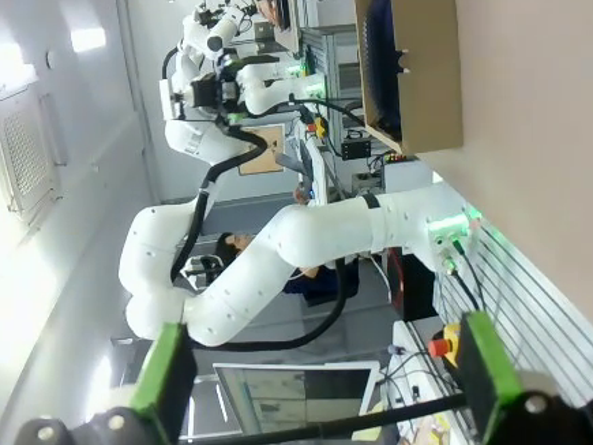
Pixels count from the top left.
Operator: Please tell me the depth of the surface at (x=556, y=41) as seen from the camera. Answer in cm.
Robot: 37.0
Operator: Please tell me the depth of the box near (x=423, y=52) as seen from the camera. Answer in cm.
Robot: 56.8
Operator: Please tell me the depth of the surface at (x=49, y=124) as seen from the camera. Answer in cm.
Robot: 304.3
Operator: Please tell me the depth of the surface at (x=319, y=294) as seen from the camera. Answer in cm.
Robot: 306.6
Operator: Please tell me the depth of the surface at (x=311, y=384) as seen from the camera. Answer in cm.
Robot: 106.4
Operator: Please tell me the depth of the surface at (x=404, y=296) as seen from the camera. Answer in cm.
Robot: 234.2
